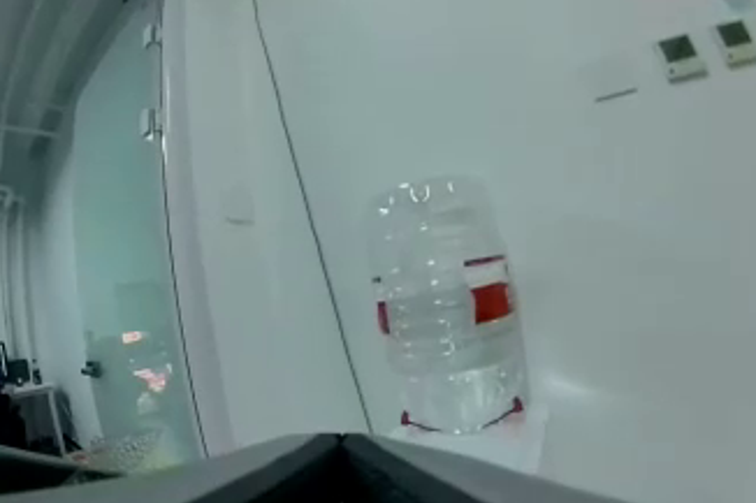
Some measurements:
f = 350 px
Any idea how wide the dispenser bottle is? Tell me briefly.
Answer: It measures about 24.2 centimetres.
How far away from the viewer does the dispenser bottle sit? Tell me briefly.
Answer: 53.7 centimetres from the camera.
